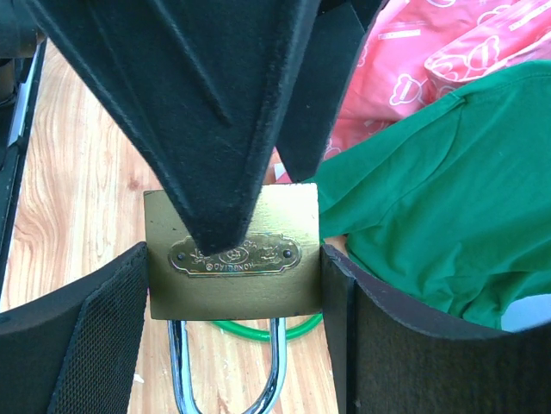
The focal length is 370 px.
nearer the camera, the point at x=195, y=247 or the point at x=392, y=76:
the point at x=195, y=247
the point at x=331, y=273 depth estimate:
12.5 cm
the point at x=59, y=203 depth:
37.6 cm
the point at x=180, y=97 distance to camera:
7.4 cm
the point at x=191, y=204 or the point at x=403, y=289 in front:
the point at x=191, y=204
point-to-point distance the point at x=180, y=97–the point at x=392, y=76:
37.4 cm
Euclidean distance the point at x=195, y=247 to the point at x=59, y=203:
31.2 cm
